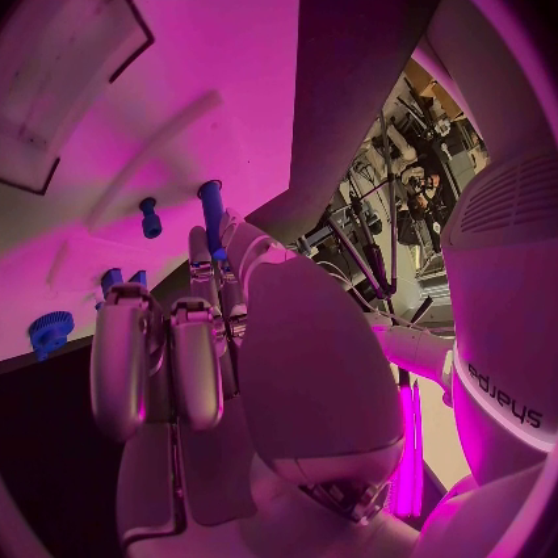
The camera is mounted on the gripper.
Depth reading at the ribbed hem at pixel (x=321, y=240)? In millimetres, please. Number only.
not in view
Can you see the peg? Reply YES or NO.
YES
